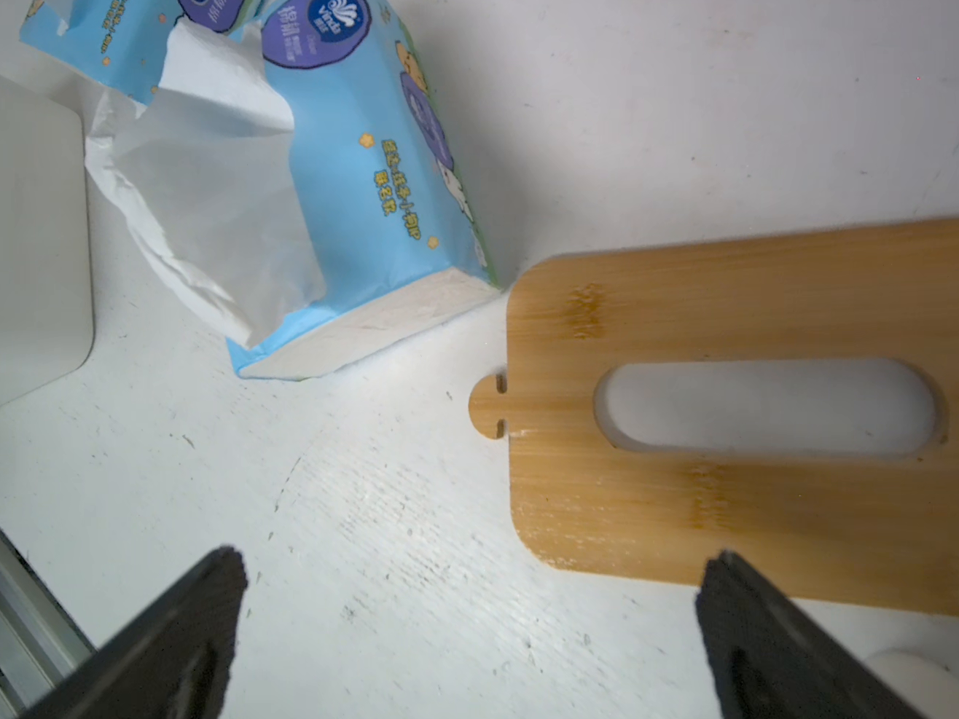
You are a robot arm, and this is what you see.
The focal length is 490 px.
Q1. After a 70 mm push forward along its pointing axis, is the end effector still shy of the loose bamboo lid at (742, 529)?
(a) No
(b) Yes
A1. (a) No

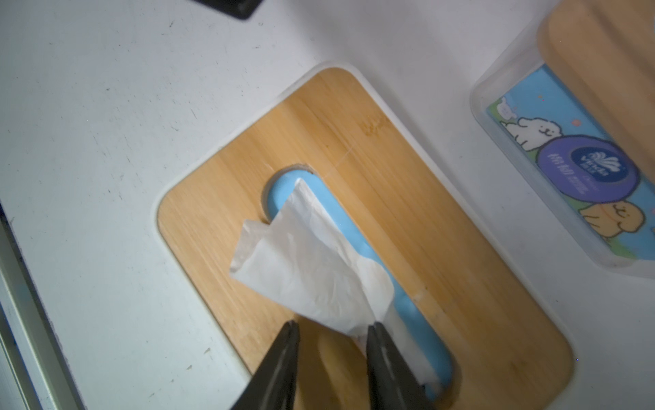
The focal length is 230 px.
Q2. After a 20 mm push forward along its pointing axis, is the end effector still shy of the blue pack at (280, 193)?
(a) No
(b) Yes
A2. (b) Yes

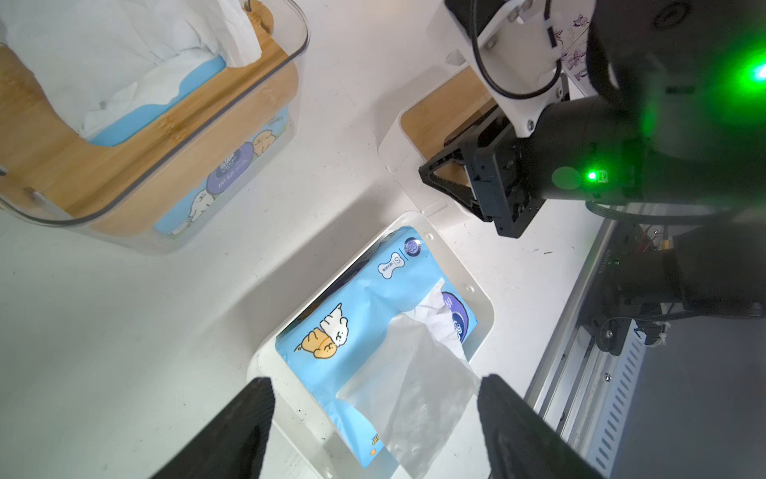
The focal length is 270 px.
Q3. After a 150 mm push forward along its pointing axis, is the end effector still shy of the blue tissue pack at (356, 306)?
(a) Yes
(b) No
A3. (b) No

